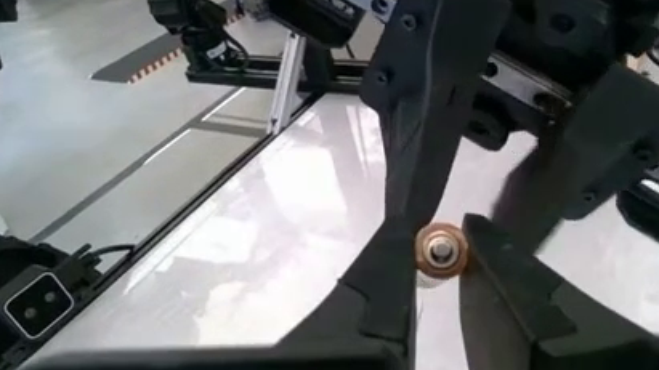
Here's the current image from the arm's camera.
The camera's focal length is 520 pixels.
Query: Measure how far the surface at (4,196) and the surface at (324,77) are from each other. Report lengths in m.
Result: Roughly 2.377 meters.
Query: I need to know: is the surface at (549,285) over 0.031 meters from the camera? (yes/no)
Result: Yes.
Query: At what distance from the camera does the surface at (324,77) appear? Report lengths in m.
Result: Roughly 0.747 meters.
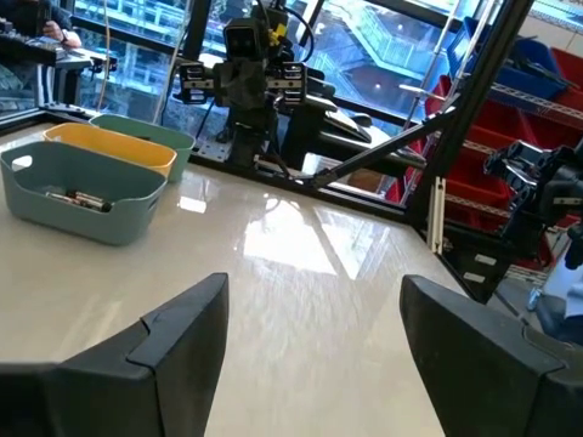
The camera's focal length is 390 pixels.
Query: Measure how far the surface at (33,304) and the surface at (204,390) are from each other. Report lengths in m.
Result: Roughly 0.282 meters.
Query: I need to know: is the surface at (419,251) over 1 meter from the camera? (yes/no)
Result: No.
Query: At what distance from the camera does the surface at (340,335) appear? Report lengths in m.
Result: Roughly 0.391 meters.
